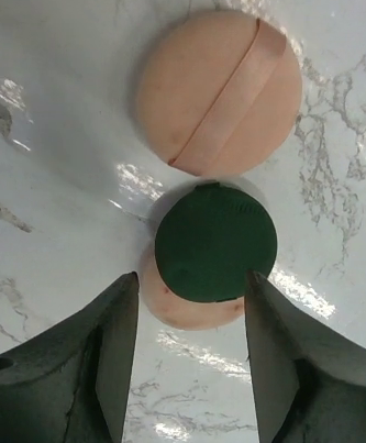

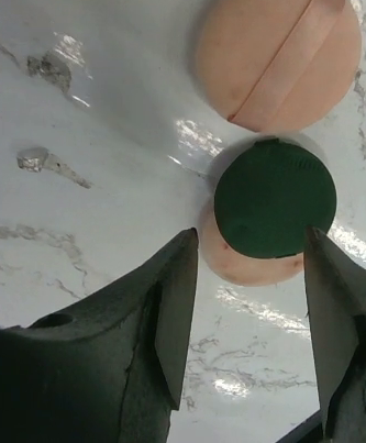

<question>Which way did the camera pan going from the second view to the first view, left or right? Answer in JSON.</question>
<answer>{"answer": "right"}</answer>
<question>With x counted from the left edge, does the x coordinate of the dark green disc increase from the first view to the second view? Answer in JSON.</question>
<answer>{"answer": "yes"}</answer>
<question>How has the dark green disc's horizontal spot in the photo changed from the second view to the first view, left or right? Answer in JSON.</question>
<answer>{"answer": "left"}</answer>
